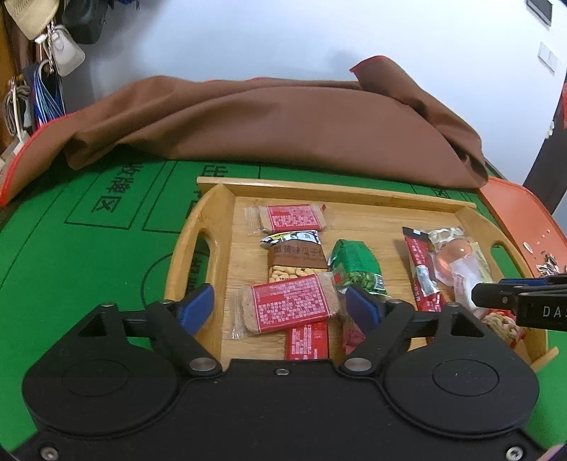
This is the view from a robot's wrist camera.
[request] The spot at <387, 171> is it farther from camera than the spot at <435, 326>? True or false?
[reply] true
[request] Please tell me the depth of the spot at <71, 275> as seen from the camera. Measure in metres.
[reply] 0.187 m
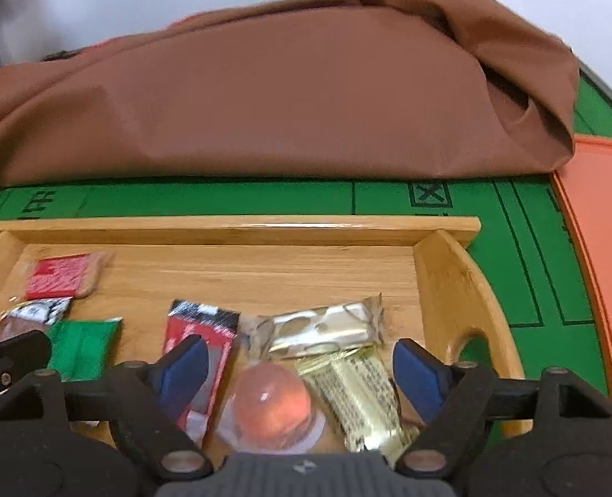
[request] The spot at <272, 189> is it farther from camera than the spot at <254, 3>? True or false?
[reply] false
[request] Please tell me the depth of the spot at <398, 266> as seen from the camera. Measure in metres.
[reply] 0.248 m
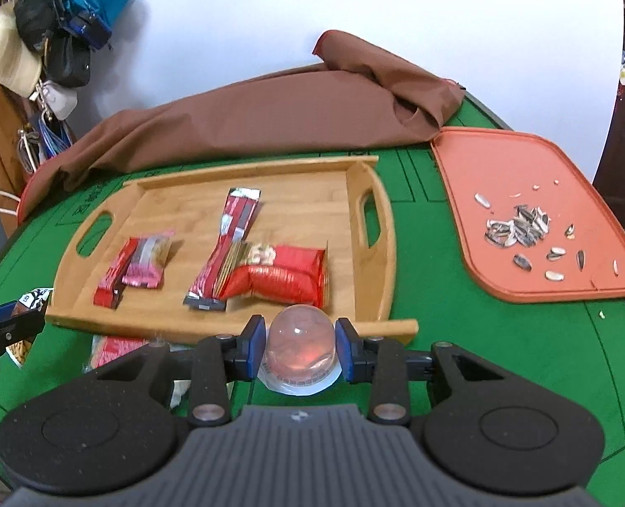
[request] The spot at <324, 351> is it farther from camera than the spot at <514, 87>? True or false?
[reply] false
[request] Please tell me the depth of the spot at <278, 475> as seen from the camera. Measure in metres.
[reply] 0.041 m
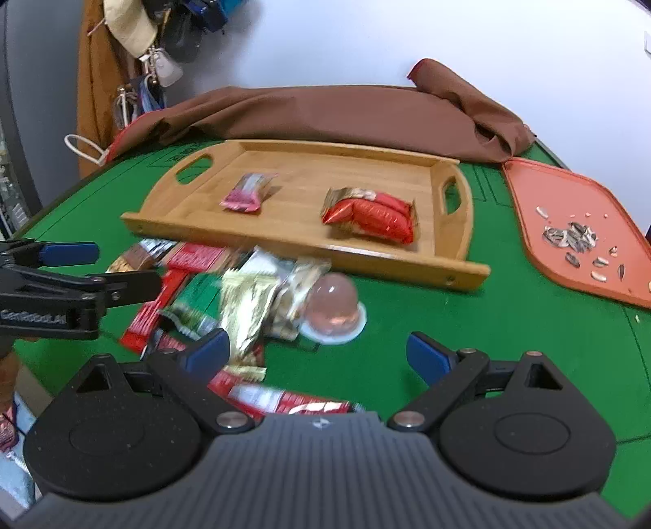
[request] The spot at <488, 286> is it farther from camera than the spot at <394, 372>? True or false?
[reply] true
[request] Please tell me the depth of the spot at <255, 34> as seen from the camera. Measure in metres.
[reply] 0.875 m
